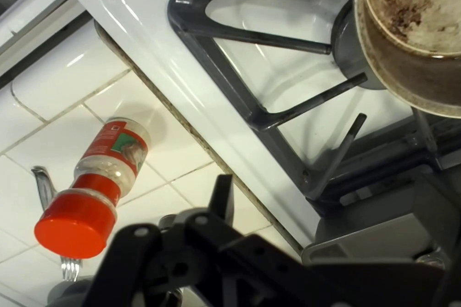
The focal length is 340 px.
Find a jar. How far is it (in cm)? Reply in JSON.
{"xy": [73, 228], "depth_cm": 21.3}
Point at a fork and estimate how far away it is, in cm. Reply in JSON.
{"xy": [45, 192], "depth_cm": 35.4}
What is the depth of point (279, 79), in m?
0.305
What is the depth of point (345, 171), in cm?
34.2
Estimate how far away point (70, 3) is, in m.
0.285
